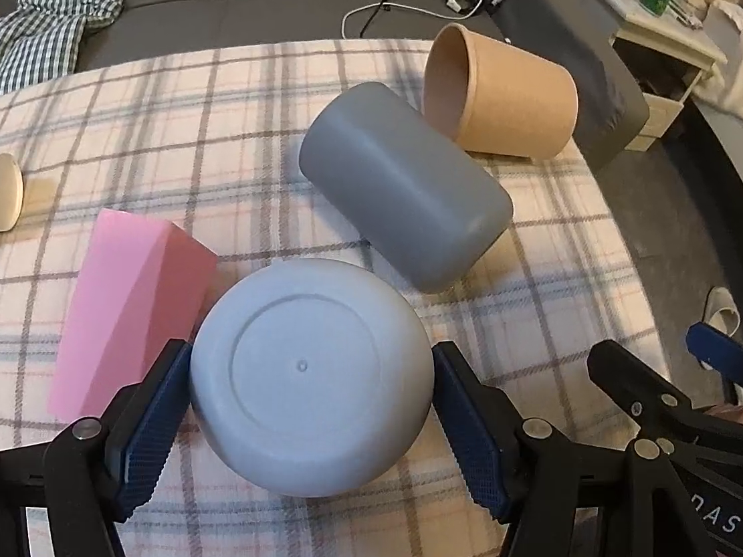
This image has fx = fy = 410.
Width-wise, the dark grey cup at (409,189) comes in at 7 centimeters.
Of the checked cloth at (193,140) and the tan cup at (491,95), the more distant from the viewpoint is the checked cloth.
